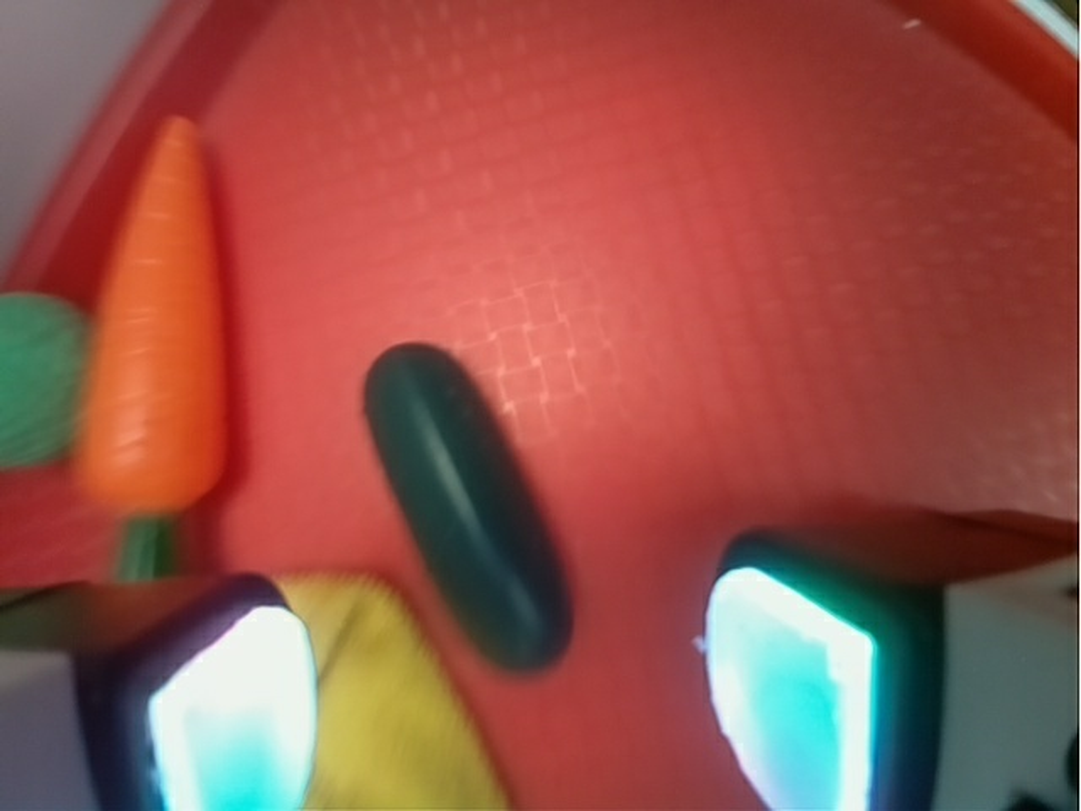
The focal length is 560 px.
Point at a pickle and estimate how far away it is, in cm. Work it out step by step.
Pixel: (470, 504)
Edges: (394, 349), (544, 668)
Span in the image = √((544 - 394)² + (668 - 349)²) = 353 px
Actual span ≈ 7.2 cm
Distance = focal length × actual span / span in the image = 560 × 7.2 / 353 = 11.4 cm
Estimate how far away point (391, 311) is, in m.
0.127
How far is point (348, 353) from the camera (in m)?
0.128
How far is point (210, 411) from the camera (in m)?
0.123
